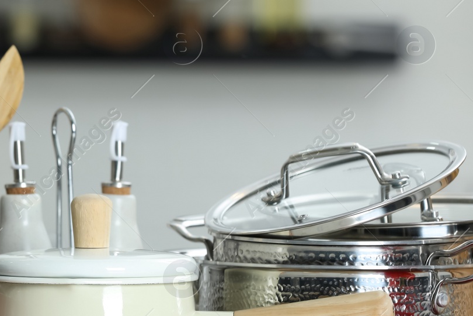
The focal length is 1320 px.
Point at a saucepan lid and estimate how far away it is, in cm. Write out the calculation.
Location: (338, 190)
Opposite edges: (207, 222), (463, 158)
Size in the image = sqrt((463 - 207)^2 + (222 - 158)^2) = 264 px
Actual size: about 21.5 cm
Depth = focal length * actual size / size in the image = 1320 * 21.5 / 264 = 107.5 cm
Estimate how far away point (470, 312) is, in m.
1.012
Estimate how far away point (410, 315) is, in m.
0.975
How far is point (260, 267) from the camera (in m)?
1.005
